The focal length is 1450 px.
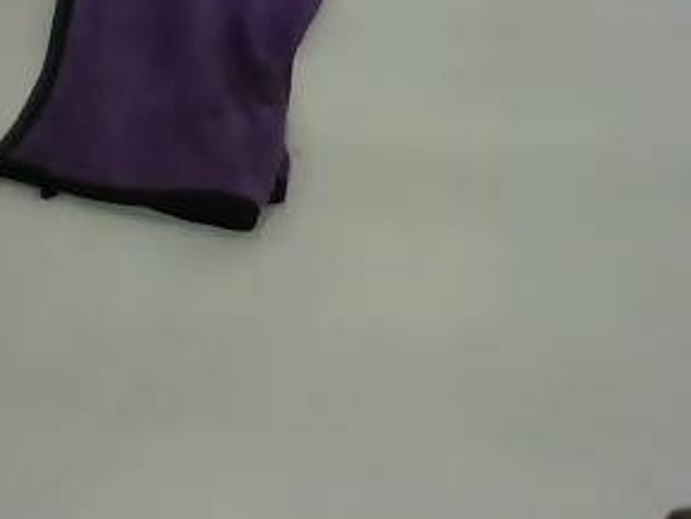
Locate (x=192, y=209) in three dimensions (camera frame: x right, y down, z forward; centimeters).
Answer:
(-5.7, -1.9, 53.9)

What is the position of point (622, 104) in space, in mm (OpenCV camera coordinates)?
(107, -60, 565)

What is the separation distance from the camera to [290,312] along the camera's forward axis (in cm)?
52.3

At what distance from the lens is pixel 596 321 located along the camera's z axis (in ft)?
1.709

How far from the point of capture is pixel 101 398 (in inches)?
19.97

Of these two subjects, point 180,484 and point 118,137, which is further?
point 118,137

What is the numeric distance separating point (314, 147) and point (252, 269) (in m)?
0.058

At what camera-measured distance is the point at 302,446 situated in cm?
49.9

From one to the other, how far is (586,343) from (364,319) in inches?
3.08

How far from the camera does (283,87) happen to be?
22.20 inches

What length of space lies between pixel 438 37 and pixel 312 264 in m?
0.115

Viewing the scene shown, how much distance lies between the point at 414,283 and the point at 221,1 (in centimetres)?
14.1

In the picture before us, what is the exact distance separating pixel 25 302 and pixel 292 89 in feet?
0.441

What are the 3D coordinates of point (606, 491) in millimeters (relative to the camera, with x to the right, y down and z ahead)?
(86, 77, 491)

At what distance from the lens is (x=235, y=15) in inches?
22.54

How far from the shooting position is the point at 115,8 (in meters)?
0.573

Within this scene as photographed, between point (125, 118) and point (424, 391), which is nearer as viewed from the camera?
point (424, 391)

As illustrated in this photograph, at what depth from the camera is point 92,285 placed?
1.734 ft

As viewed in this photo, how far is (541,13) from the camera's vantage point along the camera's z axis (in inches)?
23.09

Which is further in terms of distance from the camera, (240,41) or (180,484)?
(240,41)

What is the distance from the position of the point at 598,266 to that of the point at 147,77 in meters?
0.186
